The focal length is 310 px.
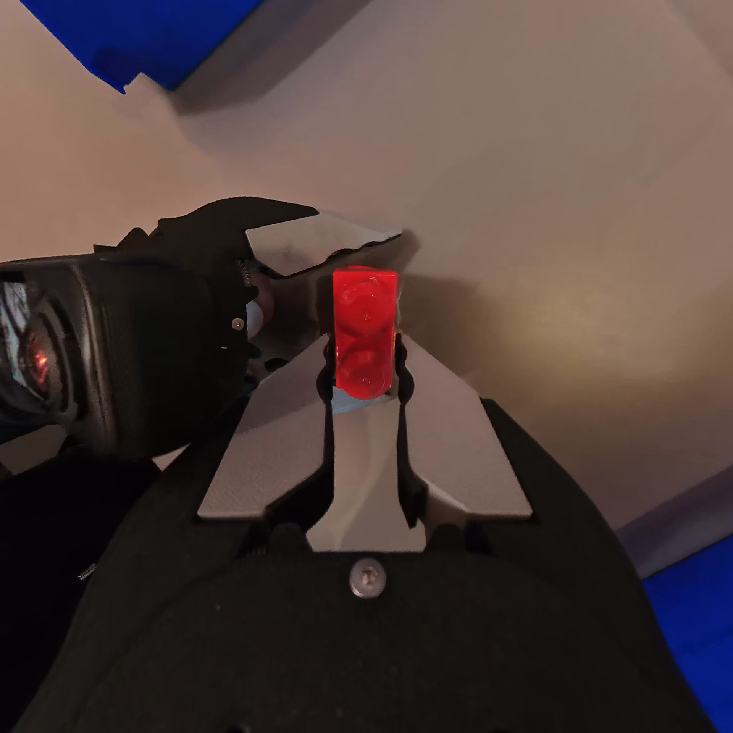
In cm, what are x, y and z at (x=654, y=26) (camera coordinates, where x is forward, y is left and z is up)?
(16.7, -15.6, 18.5)

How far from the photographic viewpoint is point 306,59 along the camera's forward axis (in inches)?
7.92

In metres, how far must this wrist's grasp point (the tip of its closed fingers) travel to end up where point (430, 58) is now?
0.183

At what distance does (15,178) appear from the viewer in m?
0.256

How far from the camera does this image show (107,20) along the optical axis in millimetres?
162

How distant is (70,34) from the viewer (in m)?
0.158

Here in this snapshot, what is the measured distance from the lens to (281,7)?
7.80 inches

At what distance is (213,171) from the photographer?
22.6 centimetres

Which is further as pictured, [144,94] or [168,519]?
[144,94]

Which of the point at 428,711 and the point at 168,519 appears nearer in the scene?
the point at 428,711

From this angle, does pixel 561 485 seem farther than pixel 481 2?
No

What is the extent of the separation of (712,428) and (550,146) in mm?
205

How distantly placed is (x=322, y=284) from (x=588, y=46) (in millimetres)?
205

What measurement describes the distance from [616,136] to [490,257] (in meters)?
0.092

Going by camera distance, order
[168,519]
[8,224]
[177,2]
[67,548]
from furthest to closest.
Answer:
[67,548] → [8,224] → [177,2] → [168,519]

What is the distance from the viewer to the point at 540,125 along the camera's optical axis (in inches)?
7.27

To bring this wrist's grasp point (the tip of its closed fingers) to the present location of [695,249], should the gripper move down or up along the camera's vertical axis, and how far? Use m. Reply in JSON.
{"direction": "up", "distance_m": 0.055}

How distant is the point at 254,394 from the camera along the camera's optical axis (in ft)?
0.313

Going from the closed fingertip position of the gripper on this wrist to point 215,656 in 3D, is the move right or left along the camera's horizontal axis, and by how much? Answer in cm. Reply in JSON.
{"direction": "left", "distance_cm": 2.0}

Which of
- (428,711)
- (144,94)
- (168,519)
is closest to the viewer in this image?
(428,711)

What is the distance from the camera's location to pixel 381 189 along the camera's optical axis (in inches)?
8.17

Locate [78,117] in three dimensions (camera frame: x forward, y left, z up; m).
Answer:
(0.237, 0.222, 0.191)

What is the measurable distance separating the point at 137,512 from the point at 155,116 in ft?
0.951

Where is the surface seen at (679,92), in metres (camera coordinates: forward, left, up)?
(0.170, -0.173, 0.152)

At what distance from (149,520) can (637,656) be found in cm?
8.5

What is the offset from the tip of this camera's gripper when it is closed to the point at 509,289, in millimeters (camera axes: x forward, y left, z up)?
(52, -96, 37)

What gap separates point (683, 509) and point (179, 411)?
0.305 meters
